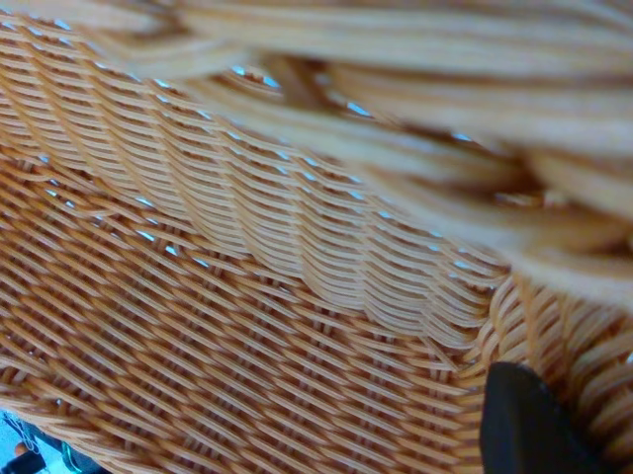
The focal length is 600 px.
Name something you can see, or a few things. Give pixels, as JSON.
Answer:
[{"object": "brown weave", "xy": [247, 296]}]

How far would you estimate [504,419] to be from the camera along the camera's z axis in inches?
4.08

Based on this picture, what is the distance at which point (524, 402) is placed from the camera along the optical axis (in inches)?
4.12

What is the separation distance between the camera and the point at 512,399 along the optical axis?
0.349 ft

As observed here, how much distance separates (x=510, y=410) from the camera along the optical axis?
0.10 metres

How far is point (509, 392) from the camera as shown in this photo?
0.357ft
